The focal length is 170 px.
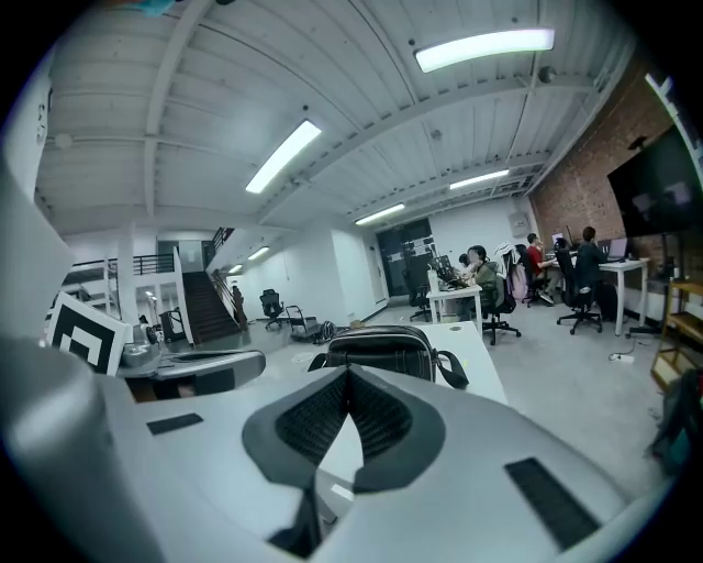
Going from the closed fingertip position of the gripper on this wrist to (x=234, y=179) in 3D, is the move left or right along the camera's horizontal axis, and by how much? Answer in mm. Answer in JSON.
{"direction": "left", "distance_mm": 1655}

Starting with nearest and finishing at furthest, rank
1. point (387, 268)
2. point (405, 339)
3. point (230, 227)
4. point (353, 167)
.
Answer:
point (405, 339)
point (353, 167)
point (230, 227)
point (387, 268)

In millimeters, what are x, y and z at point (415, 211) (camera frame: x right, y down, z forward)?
(1790, -2048, 4167)

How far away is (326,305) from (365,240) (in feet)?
7.131

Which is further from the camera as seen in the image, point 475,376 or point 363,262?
point 363,262

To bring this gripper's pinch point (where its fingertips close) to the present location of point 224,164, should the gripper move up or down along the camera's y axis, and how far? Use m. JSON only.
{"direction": "up", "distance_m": 1.577}

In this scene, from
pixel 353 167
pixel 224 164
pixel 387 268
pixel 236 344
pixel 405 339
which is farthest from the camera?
pixel 387 268

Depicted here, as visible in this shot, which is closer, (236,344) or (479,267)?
(479,267)

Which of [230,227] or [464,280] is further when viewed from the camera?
[230,227]

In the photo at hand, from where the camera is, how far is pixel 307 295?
4120 mm

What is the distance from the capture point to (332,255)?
3570mm

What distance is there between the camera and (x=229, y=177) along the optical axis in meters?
1.736

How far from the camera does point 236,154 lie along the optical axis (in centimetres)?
141.3

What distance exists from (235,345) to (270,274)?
242.3cm

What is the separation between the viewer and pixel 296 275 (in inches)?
167.54

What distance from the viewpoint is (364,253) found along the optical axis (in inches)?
174.73

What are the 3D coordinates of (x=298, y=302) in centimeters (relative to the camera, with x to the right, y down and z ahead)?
(-142.8, 46.7, 432.8)

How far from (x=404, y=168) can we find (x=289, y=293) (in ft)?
13.257

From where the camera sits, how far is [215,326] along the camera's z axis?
3802 mm

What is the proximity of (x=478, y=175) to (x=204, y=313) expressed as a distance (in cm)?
734.1

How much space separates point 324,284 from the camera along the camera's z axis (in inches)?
148.38

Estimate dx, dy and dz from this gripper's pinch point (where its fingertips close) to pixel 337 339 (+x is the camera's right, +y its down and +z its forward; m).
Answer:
(-0.025, 0.074, 0.274)

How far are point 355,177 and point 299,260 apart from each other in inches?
96.35

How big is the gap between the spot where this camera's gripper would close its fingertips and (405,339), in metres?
0.240

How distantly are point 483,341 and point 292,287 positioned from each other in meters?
4.283

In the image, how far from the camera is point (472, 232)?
3589mm

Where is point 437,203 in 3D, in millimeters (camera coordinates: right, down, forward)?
(2292, -2162, 3810)
